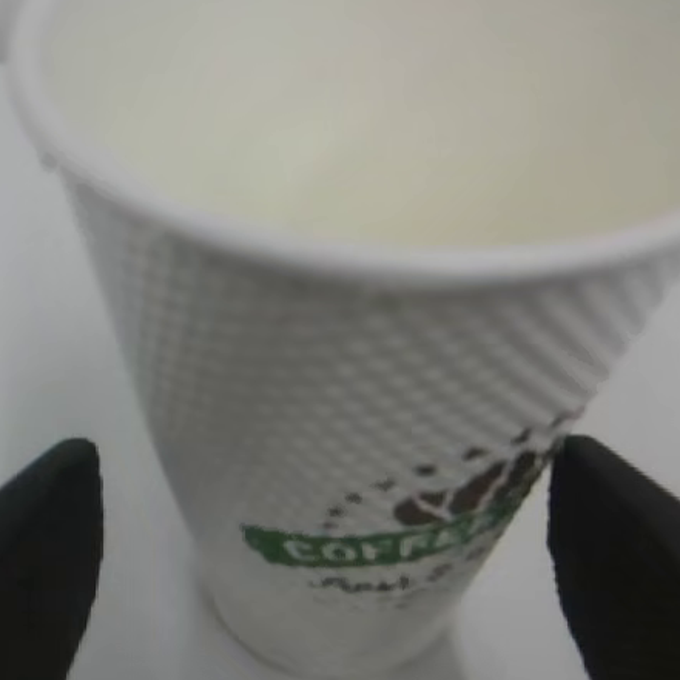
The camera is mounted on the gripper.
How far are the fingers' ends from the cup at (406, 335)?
6.4 centimetres.
